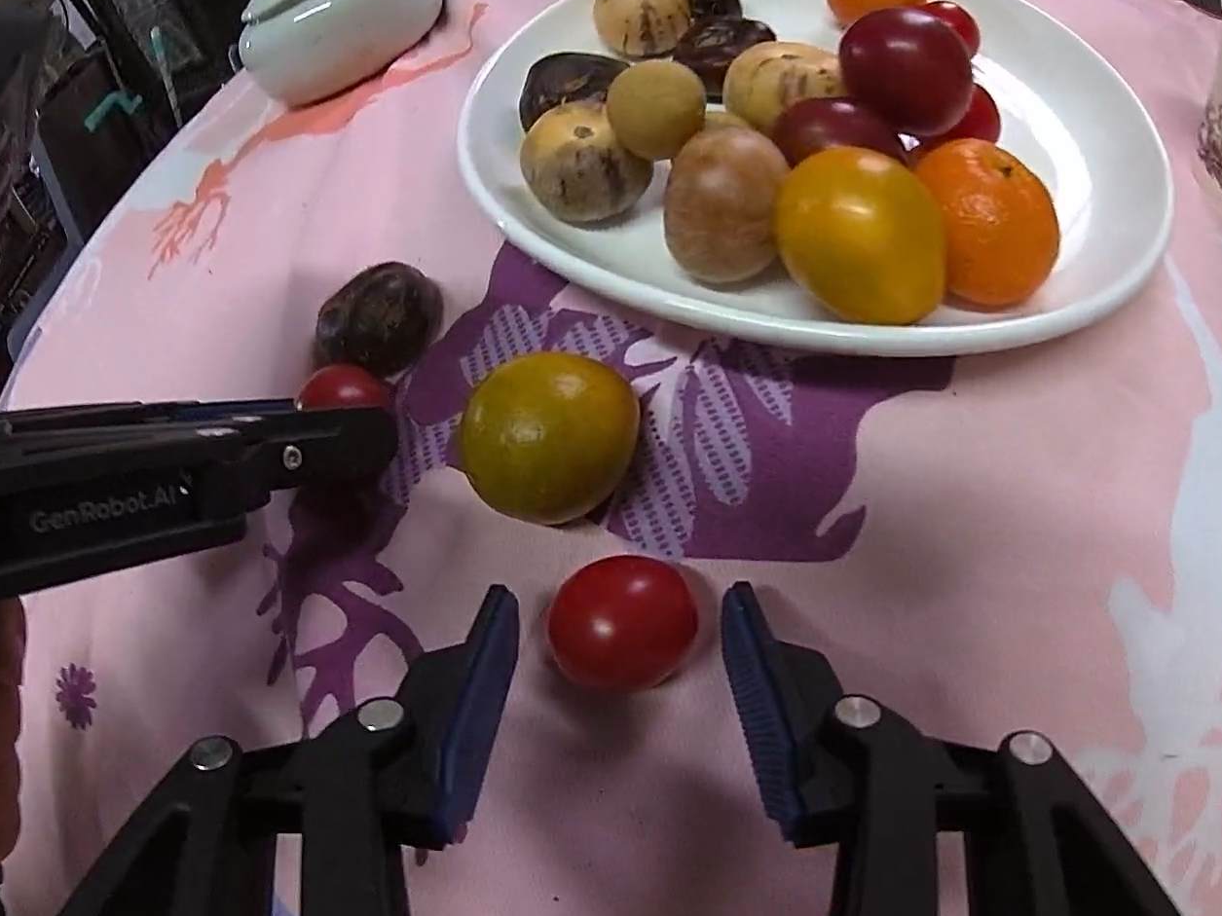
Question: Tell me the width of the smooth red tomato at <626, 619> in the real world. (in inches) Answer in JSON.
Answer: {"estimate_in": 1.2}

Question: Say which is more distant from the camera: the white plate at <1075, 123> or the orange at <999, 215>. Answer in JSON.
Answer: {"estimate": "white plate"}

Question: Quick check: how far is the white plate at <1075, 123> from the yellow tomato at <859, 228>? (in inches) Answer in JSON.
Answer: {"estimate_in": 6.2}

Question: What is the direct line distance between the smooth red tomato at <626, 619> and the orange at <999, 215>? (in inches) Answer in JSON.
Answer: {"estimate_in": 4.9}

